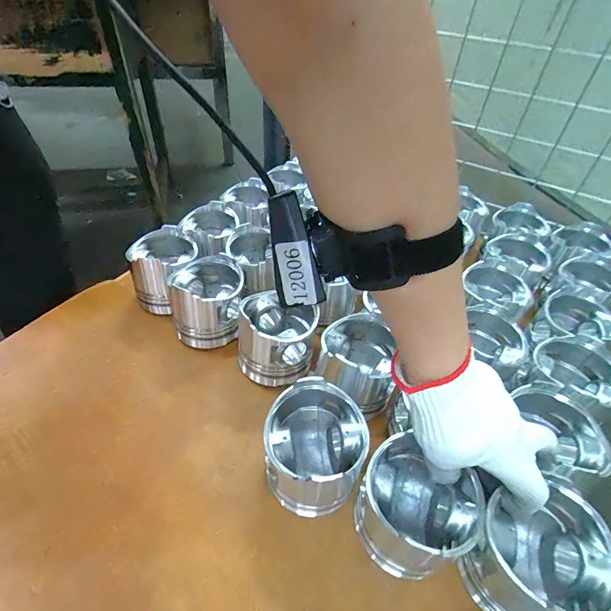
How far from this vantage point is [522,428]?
0.273 m

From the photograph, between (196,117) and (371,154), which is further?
(196,117)

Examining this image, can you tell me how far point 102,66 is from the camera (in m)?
0.700

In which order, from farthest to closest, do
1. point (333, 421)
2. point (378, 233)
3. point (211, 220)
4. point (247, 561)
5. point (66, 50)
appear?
1. point (66, 50)
2. point (211, 220)
3. point (333, 421)
4. point (247, 561)
5. point (378, 233)

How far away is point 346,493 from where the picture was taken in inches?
12.37

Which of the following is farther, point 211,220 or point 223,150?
point 223,150

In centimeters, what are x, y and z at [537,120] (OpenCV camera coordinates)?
(32.9, -26.2, 51.1)

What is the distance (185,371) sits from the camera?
0.426 m

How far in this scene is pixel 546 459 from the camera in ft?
0.889

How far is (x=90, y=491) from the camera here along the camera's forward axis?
33.0 centimetres

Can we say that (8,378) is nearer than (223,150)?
Yes

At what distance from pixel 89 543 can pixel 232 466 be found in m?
0.129

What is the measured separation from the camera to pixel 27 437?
360 millimetres

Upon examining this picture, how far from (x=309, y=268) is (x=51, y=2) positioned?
781 mm

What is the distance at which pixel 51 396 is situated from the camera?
1.318ft

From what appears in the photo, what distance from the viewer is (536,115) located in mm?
518

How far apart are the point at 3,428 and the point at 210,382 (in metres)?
0.205

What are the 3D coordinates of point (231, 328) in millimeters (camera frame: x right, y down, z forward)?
(-96, 30, 465)

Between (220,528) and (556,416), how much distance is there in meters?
0.334

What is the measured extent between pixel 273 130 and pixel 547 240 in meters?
0.543

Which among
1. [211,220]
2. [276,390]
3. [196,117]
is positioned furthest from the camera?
[196,117]

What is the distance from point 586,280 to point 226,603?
1.919 feet

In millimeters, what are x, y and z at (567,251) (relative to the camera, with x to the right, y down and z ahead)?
(377, -78, 517)
